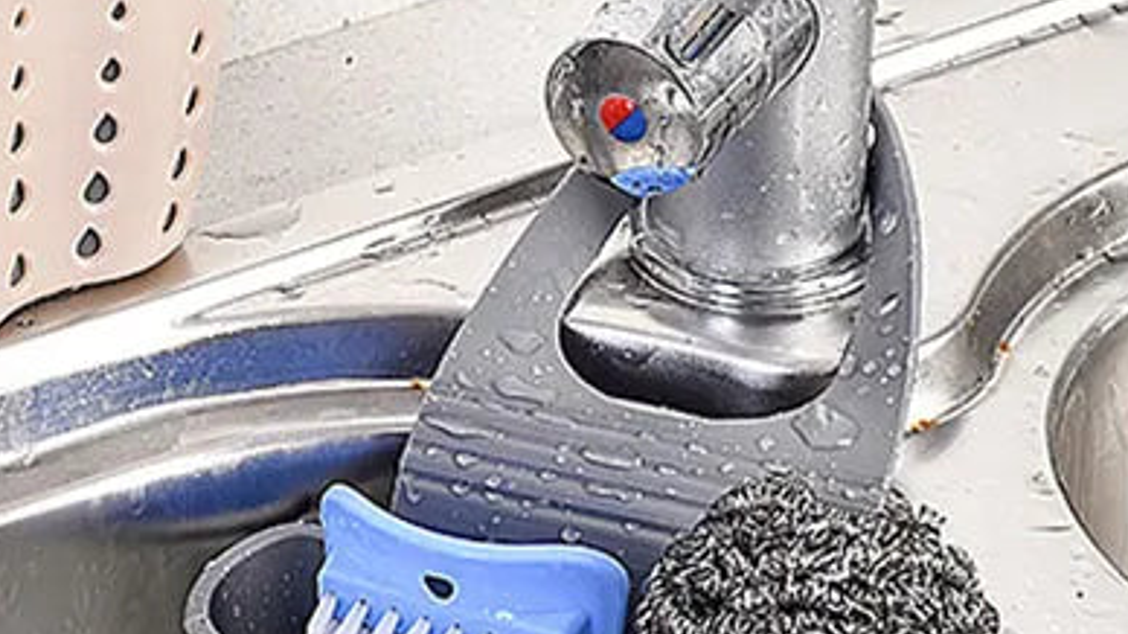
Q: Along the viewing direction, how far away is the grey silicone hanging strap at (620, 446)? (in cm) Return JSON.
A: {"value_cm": 98.0}
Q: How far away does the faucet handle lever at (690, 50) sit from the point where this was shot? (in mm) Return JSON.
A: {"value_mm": 957}
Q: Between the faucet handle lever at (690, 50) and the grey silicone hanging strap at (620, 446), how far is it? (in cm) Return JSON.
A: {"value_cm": 7.6}
